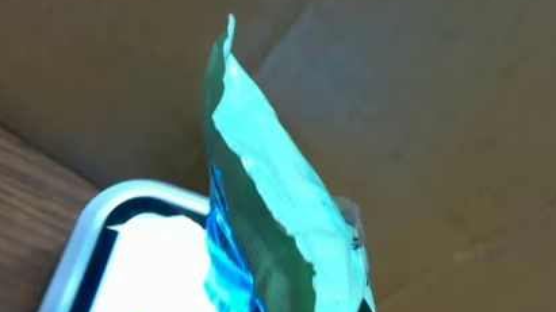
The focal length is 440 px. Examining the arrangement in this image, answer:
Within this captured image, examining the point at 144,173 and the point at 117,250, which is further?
the point at 144,173

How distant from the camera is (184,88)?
21.1cm

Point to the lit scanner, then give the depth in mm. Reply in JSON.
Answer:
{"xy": [122, 281], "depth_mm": 157}

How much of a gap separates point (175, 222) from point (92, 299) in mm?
38

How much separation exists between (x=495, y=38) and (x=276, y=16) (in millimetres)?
86

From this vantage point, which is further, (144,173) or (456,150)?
(144,173)

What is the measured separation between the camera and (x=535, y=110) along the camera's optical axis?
0.170 metres

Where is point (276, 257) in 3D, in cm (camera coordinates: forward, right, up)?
(7.9, 0.0, -1.8)

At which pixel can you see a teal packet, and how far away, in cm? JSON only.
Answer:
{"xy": [276, 255], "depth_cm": 7.9}

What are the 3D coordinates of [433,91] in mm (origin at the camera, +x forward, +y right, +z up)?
(177, 65, 27)

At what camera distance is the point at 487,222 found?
0.208m

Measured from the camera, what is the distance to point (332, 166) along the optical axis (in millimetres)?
214

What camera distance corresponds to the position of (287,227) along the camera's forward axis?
79 mm

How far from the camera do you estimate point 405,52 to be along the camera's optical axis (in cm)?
17.1

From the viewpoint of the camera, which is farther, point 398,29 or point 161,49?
point 161,49

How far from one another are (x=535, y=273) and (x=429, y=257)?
55 millimetres

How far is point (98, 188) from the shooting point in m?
0.258

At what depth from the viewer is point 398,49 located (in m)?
0.171

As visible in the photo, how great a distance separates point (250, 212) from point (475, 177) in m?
0.148
